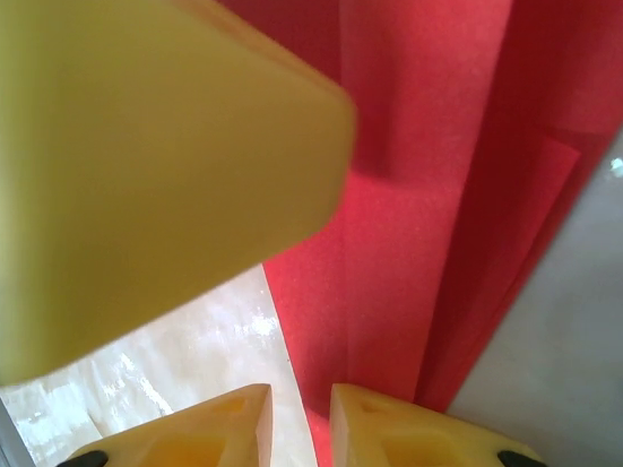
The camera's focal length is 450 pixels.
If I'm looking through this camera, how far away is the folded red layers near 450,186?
2.9 inches.
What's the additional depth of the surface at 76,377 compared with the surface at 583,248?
4.8 inches.
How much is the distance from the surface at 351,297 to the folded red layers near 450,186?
1.2 inches.
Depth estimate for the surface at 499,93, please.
2.6 inches.
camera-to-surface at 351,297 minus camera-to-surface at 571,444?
0.9 inches.
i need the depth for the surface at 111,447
2.5 inches.
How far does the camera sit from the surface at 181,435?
2.7 inches.
